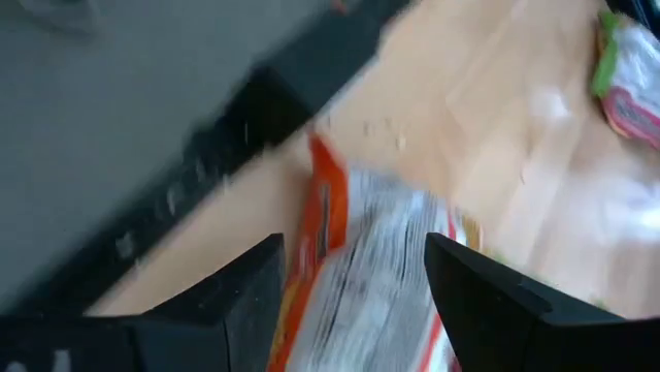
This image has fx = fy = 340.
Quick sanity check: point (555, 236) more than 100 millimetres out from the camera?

Yes.

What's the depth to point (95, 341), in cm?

Somewhere near 3.6 centimetres.

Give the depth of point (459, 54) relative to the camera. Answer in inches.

It's 8.9 inches away.

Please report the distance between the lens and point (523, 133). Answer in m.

About 0.258 metres from the camera.

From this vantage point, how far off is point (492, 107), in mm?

That's 240 millimetres.

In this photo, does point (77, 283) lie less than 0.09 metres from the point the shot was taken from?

No.

